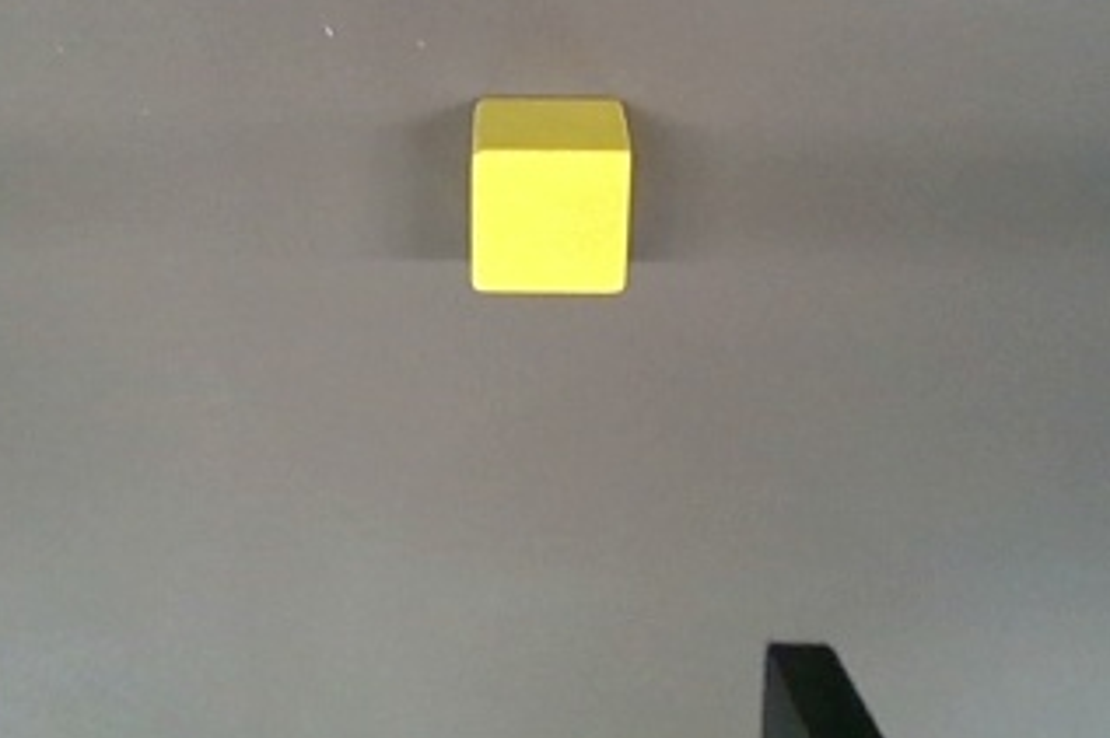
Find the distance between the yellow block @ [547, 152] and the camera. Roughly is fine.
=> 42 centimetres
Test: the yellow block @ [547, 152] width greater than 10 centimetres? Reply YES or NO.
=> NO
